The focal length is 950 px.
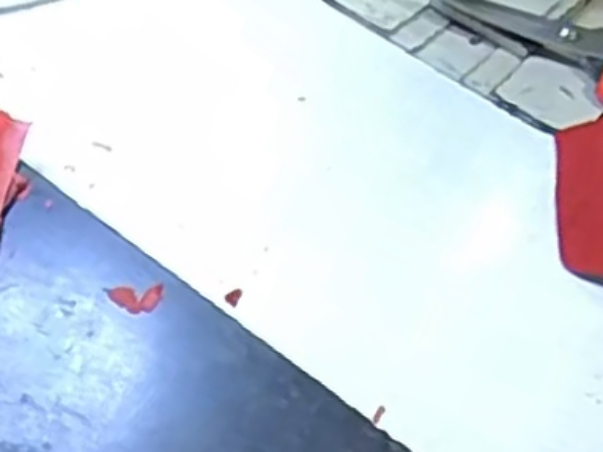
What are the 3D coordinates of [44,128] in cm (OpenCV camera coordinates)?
(-12.2, -4.7, 45.6)

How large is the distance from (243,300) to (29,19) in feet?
0.686

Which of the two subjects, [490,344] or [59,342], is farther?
[490,344]

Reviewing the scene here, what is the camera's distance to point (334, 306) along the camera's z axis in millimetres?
395

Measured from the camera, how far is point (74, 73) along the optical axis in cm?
48.1

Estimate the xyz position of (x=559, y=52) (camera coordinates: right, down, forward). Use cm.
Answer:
(13.6, -9.1, 49.9)

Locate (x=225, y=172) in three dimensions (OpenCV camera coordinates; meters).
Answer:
(-0.036, -0.025, 0.451)

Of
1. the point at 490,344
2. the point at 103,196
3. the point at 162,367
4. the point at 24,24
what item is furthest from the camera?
the point at 24,24

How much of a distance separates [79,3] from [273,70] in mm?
113

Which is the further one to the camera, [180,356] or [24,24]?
[24,24]

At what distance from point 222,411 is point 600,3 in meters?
0.339

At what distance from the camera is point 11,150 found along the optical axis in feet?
1.345

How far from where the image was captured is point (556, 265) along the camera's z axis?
0.425 metres

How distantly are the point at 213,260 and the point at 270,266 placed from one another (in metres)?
0.028

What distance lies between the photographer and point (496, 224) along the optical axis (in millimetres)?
434

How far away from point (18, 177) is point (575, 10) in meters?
0.316

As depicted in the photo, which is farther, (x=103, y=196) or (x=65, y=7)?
(x=65, y=7)

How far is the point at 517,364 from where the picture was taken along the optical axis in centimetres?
38.4

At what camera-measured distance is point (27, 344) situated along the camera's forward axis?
352 mm

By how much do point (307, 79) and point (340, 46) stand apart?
3.6 cm

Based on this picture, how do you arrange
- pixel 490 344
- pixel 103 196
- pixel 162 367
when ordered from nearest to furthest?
pixel 162 367, pixel 490 344, pixel 103 196

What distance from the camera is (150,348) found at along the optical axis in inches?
13.91

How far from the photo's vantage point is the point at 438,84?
492 millimetres
